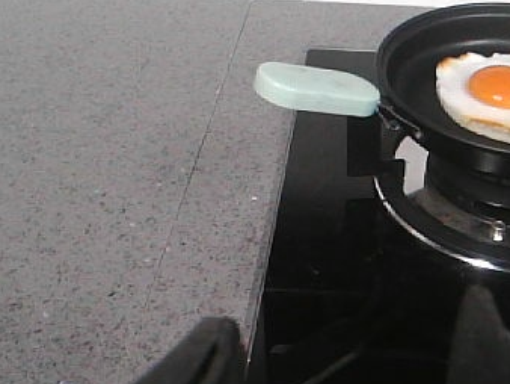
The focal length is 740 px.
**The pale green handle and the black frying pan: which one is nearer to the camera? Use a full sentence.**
The pale green handle and the black frying pan differ in depth, and the closer of them is the pale green handle.

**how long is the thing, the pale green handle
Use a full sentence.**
The maximum extent of the pale green handle is roughly 0.062 m.

